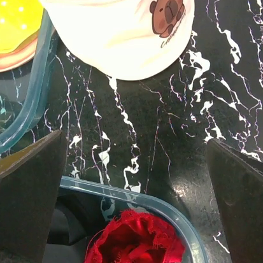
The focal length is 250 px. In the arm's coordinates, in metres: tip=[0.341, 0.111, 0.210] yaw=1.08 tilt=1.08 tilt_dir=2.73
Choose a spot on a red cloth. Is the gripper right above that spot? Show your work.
Red cloth: at (133, 237)
Where the gripper would land: (156, 155)
Error right in the picture: about -0.021 m
Error up in the picture: about -0.088 m
Picture right, in the arm's axes = (cos(yaw), sin(yaw)) = (cos(1.08), sin(1.08)) = (0.471, 0.882)
Picture up, in the arm's axes = (-sin(yaw), cos(yaw)) = (-0.882, 0.471)
Move = error right * picture right + error up * picture up = -0.021 * (0.471, 0.882) + (-0.088) * (-0.882, 0.471) = (0.068, -0.060) m
Target = tip + move = (0.341, 0.111) + (0.068, -0.060) = (0.409, 0.051) m
Distance to move = sqrt(0.068^2 + (-0.060)^2) = 0.091 m
Lined up (within 0.02 m)? 0.091 >= 0.02, so no
